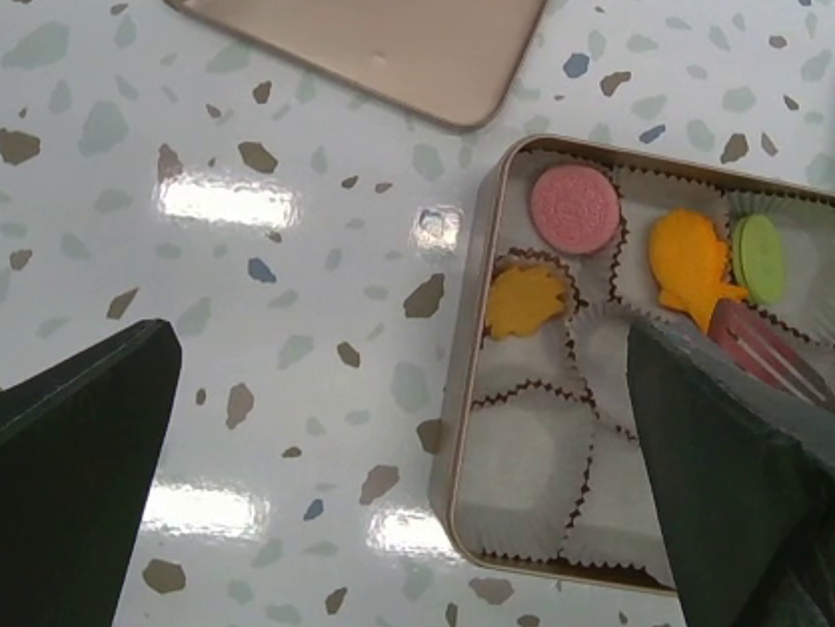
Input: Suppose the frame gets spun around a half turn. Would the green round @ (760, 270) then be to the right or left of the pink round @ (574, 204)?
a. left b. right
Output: a. left
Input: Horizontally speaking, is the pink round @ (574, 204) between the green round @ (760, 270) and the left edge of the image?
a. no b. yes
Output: b. yes
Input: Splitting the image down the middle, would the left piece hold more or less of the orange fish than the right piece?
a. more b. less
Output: b. less
